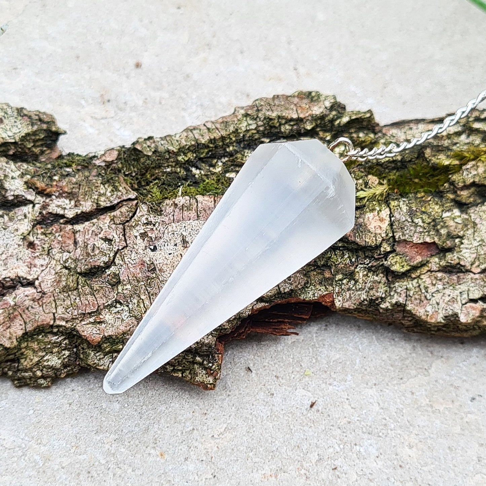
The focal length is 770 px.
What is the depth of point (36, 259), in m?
0.107
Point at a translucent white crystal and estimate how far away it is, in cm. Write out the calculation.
Location: (243, 251)
Endpoints: (105, 390), (335, 155)
Size in pixels = sqrt((335 - 105)^2 + (390 - 155)^2) = 329 px
True size ≈ 4.4 cm
Distance = focal length * true size / size in pixels = 770 * 4.4 / 329 = 10.3 cm
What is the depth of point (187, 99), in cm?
15.0
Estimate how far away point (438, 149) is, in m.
0.115
